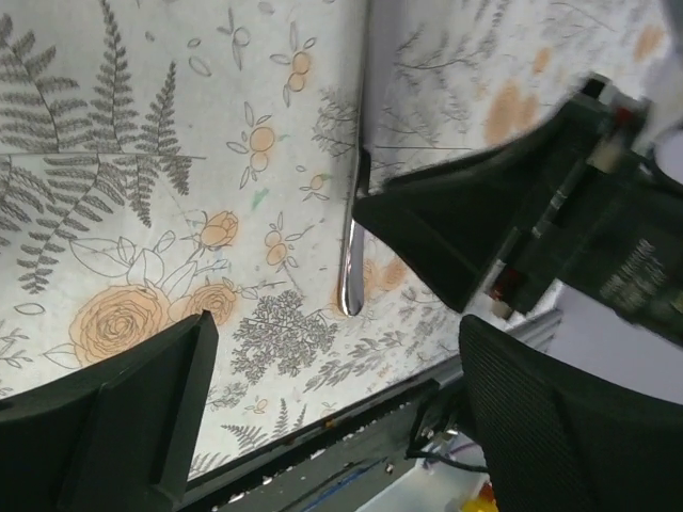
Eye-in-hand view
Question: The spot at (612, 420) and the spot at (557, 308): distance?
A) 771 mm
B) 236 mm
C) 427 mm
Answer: A

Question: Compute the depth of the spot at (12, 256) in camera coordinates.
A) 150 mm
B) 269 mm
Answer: A

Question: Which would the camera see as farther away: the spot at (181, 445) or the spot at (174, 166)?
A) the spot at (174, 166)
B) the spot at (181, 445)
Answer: A

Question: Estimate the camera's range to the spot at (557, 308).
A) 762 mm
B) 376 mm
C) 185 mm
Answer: A

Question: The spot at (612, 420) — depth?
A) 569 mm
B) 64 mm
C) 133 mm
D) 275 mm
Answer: B

